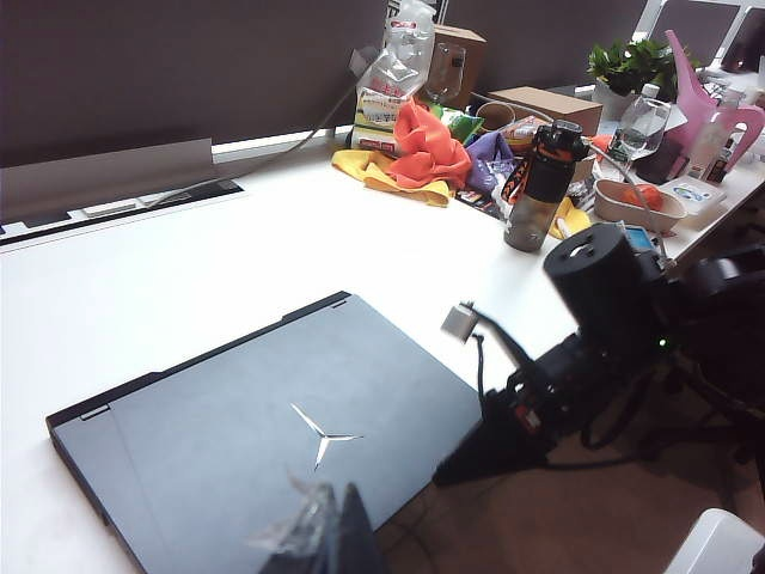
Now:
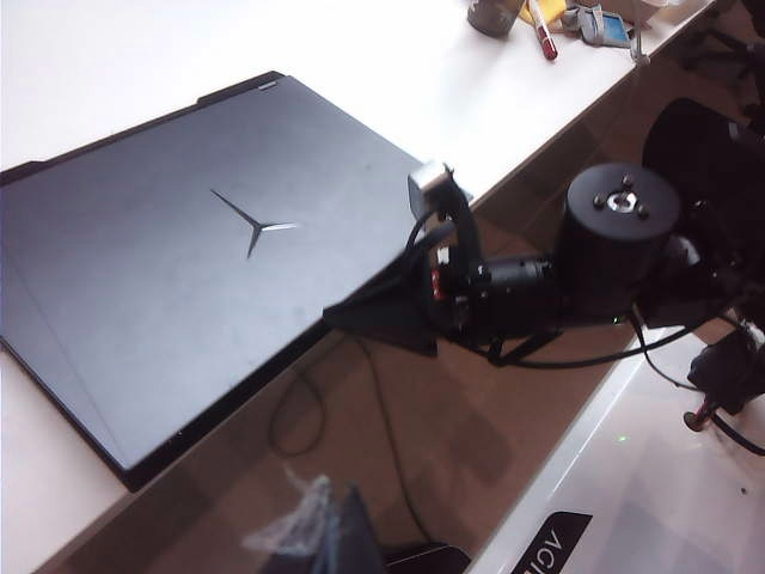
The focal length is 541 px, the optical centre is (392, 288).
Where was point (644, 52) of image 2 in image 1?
[670, 256]
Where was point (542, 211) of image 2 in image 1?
hidden
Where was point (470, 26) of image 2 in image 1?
[507, 245]
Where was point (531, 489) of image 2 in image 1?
out of view
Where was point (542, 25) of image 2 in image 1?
hidden
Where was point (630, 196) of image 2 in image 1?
moved
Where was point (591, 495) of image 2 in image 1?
out of view
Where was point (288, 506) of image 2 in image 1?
out of view
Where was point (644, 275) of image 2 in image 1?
moved
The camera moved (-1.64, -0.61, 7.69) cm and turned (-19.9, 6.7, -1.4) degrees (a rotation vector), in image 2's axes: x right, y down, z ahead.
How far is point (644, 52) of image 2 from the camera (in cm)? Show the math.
In image 1: (670, 256)
Lens distortion: small
Without the rotation = (670, 256) rotated by (19.9, -6.7, 1.4) degrees = (616, 69)
Disparity in x = 616 - 644 = -28 px
Pixels from centre = 616 - 392 = 224 px
Depth = (focal length * move right - pixels from centre * move ahead) / disparity = (541 * (-1.64) - 224 * 7.69) / (-28) = (-887.24 - 1722.56) / (-28) = -2609.8 / (-28) = 93.2 cm
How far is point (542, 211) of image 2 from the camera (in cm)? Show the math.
In image 1: hidden, so can't triangulate
Depth: about 181.8 cm
